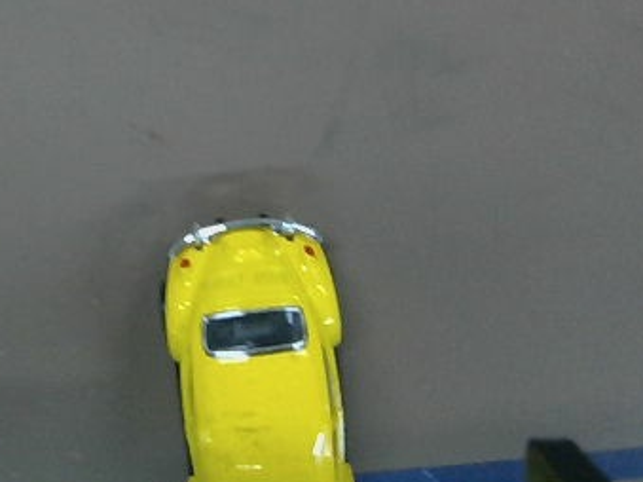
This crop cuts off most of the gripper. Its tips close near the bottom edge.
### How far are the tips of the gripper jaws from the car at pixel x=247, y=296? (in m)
0.07

